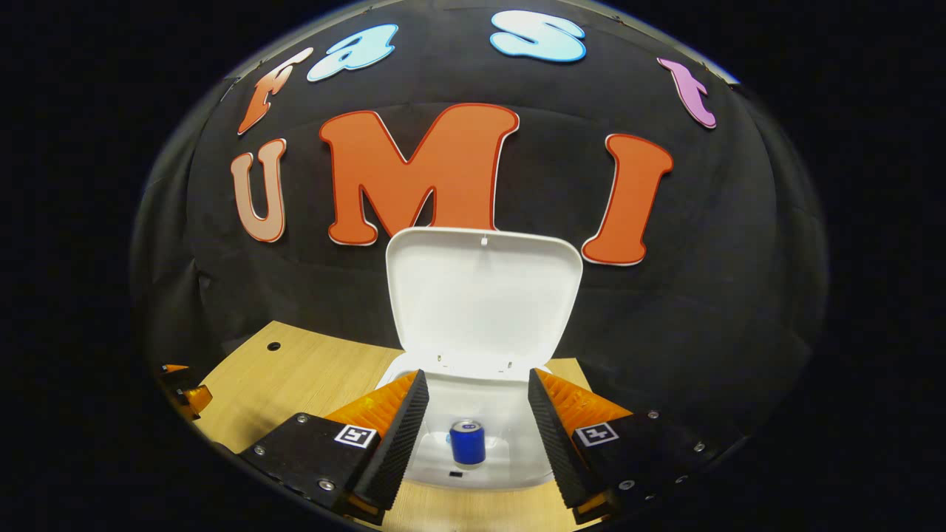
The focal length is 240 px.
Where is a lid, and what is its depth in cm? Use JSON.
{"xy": [481, 283], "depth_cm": 20.0}
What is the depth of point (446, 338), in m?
0.232
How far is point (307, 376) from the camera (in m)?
0.434
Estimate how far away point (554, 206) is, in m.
0.327
